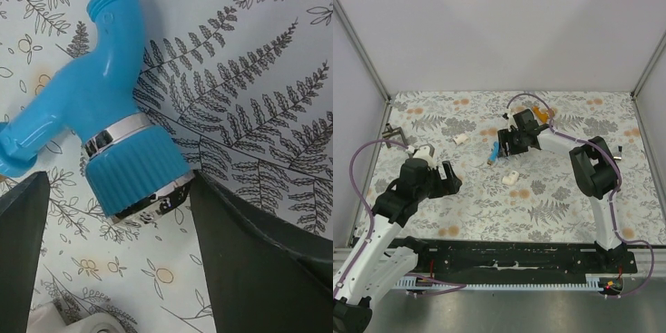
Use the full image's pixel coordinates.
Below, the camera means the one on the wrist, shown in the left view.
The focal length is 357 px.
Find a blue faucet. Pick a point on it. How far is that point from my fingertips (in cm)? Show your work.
Where the fingertips would meet: at (118, 181), depth ≈ 14.9 cm
Blue faucet: at (99, 121), depth ≈ 13.3 cm
Forward = object depth - fingertip depth = 13.3 - 14.9 = -1.6 cm
Right of the fingertips ≈ -0.7 cm
Down from the fingertips ≈ -2.4 cm
Distance = sqrt(forward^2 + right^2 + down^2) = sqrt((-1.6)^2 + (-0.7)^2 + (-2.4)^2) = 3.0 cm
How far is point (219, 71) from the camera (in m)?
0.139
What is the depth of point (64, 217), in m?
0.187
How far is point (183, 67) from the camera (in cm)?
14.4
